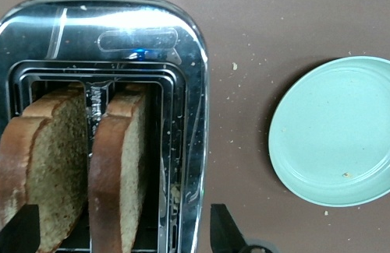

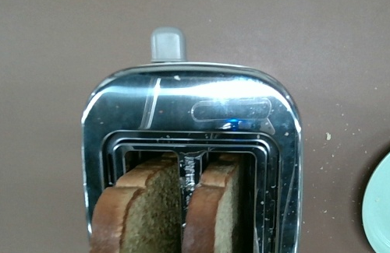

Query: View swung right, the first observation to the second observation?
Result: no
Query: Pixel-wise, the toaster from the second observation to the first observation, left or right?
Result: left
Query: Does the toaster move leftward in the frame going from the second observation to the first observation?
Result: yes
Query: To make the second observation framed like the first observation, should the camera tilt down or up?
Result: down
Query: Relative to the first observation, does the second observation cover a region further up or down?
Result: up
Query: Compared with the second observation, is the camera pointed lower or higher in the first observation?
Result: lower
